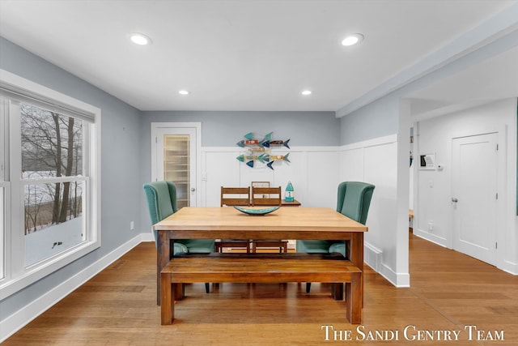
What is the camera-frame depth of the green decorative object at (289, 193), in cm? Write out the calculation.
Opposite edges: (288, 181), (289, 202)
Actual span across the view ≈ 34.8 cm
Apparent span = √((289 − 288)² + (202 − 181)²) = 21 px
Focal length ≈ 240 px
Depth = focal length × actual span ÷ apparent span = 240 × 34.8 ÷ 21 = 397.7 cm
